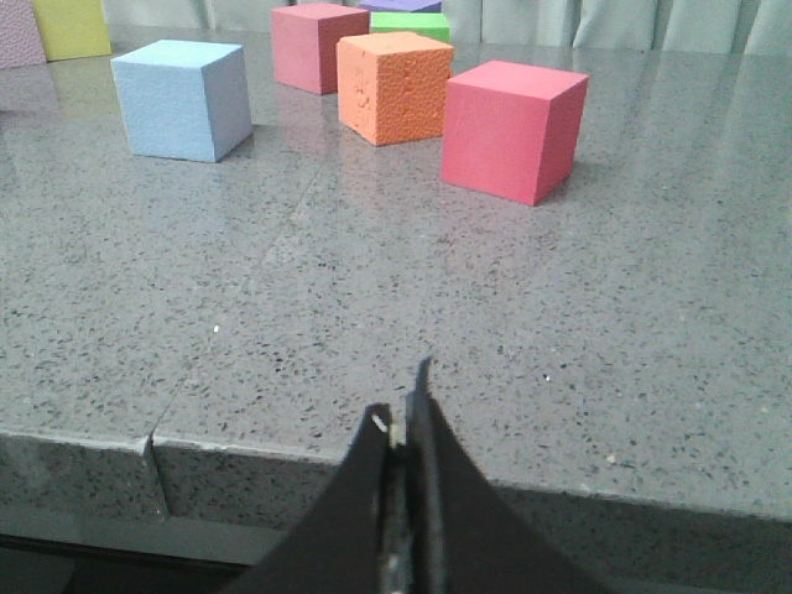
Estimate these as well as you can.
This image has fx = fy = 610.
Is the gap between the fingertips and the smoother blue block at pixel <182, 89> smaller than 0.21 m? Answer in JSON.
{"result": false}
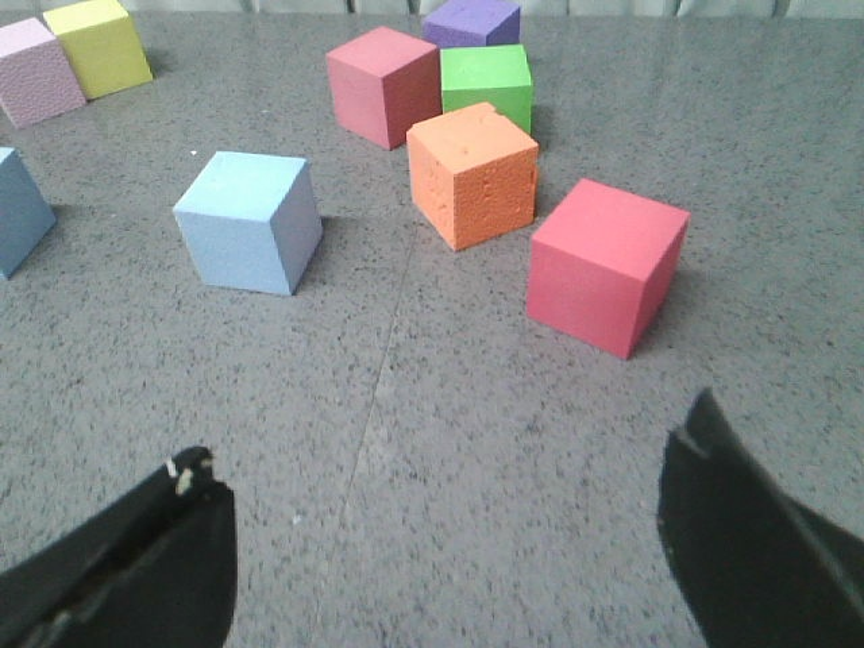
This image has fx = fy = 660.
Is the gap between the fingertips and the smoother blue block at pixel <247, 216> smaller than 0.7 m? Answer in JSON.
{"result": true}
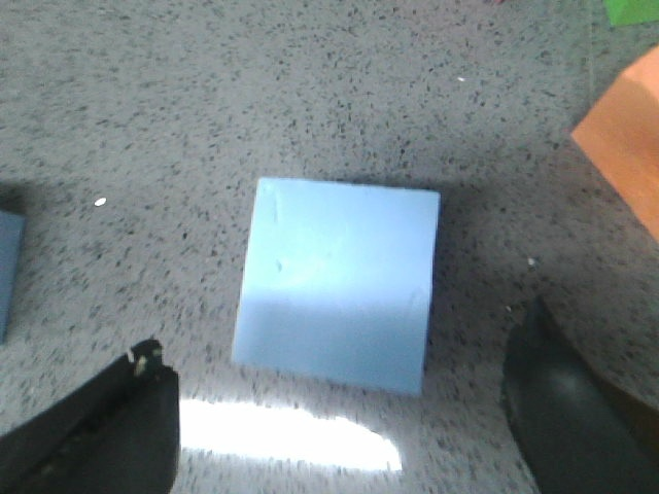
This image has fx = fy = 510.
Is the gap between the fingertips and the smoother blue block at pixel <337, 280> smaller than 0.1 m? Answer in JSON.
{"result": true}
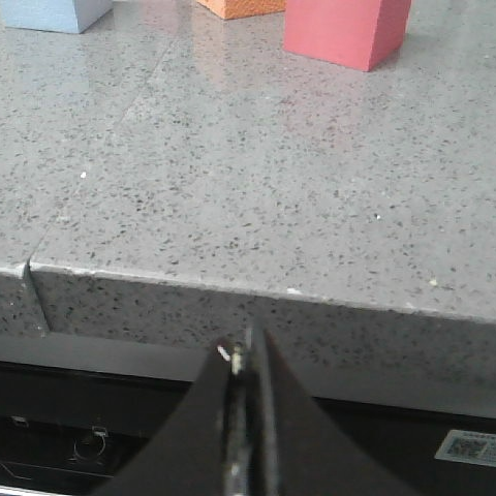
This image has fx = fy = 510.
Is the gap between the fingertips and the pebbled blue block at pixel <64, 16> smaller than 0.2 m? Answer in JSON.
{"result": false}
